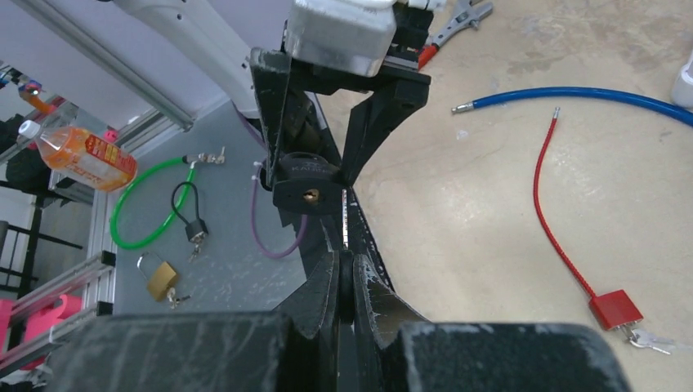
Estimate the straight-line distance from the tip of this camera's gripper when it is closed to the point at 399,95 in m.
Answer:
0.108

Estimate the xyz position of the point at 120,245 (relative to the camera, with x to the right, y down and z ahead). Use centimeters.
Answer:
(-46.8, 9.0, 70.7)

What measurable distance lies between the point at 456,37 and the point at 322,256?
42.9 centimetres

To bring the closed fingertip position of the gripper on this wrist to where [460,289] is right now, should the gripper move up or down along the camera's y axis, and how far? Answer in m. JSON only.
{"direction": "down", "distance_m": 0.082}

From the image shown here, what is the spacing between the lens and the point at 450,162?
19.90 inches

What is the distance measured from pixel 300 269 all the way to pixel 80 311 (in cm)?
45.4

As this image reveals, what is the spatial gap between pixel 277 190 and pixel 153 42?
59.7 centimetres

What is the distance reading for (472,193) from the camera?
0.475m

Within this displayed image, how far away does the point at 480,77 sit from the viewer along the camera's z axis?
54.4 cm

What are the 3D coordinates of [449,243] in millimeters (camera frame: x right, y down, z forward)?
(124, 55, 459)

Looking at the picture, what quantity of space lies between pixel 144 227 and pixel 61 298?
218 mm

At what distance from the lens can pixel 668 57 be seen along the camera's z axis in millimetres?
443

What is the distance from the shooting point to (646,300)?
35.3 cm

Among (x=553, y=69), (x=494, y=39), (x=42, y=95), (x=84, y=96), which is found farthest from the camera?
(x=42, y=95)

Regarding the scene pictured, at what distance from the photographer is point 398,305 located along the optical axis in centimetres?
8.7

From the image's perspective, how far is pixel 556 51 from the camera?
51.1cm

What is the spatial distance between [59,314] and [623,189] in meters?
0.964

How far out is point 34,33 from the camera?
2.270ft

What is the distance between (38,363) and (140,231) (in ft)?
1.078

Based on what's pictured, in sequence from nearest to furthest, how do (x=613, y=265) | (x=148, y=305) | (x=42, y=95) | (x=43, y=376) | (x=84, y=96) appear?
(x=613, y=265)
(x=148, y=305)
(x=43, y=376)
(x=84, y=96)
(x=42, y=95)

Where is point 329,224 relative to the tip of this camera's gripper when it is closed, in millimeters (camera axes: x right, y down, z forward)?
(-33, 9, 390)

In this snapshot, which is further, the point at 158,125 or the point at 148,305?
the point at 158,125

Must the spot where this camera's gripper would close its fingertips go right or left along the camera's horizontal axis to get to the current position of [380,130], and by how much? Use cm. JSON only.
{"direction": "right", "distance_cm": 2.0}

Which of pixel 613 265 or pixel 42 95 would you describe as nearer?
pixel 613 265

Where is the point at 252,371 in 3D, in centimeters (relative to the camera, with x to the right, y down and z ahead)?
(-0.8, 1.4, 3.0)

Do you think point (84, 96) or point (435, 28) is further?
point (84, 96)

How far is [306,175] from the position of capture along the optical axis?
0.847 ft
